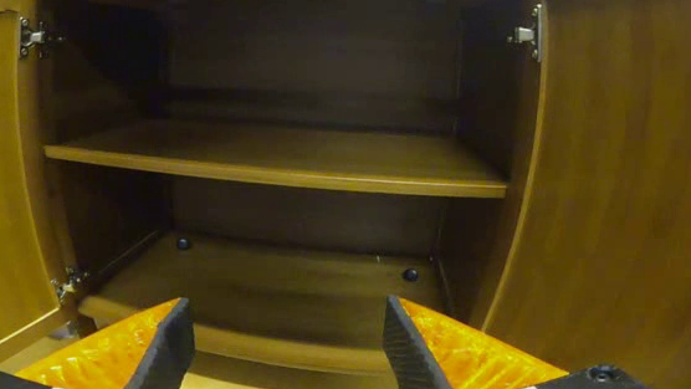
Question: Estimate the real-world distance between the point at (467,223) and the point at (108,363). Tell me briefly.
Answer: approx 49.5 cm

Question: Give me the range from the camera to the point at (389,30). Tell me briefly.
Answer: Roughly 58.8 cm from the viewpoint.

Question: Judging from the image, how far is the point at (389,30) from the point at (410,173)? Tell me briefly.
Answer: Best guess: 34.5 cm.

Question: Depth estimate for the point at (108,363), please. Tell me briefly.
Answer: About 9.2 cm.

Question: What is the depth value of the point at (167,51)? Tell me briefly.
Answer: The depth is 61.1 cm.

